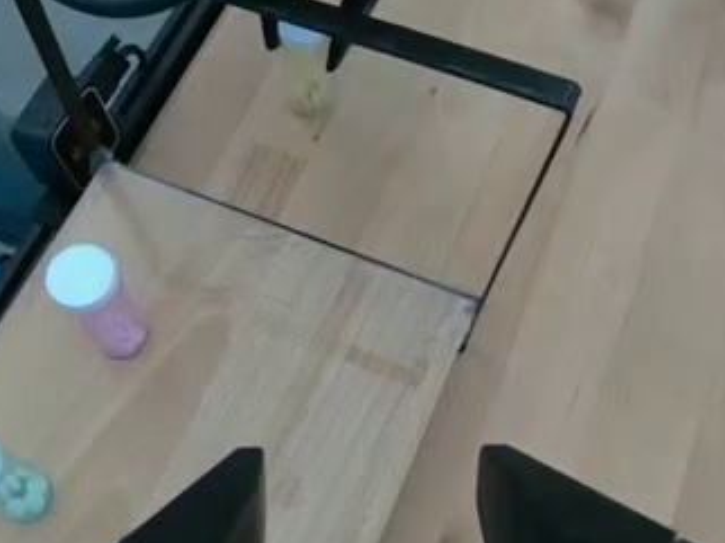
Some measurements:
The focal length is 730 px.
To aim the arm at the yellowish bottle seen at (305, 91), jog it 10 mm to the left and 49 mm up.
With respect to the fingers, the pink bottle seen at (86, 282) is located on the left.
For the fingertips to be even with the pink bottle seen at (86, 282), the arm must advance 169 mm.
